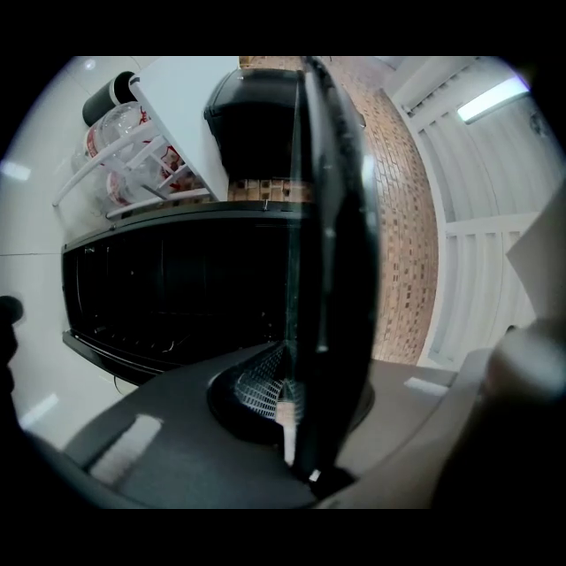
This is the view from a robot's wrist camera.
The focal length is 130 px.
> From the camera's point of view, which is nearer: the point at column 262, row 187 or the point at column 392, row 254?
The point at column 262, row 187
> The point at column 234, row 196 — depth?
57.0 cm
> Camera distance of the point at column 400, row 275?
75.0 cm
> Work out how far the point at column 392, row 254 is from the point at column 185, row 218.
102.9 cm
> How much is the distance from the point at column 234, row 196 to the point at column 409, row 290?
128.0 cm
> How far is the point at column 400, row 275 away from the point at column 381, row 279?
19.0 cm
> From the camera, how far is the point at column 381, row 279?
72.9 cm
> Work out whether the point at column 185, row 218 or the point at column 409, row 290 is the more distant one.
The point at column 409, row 290
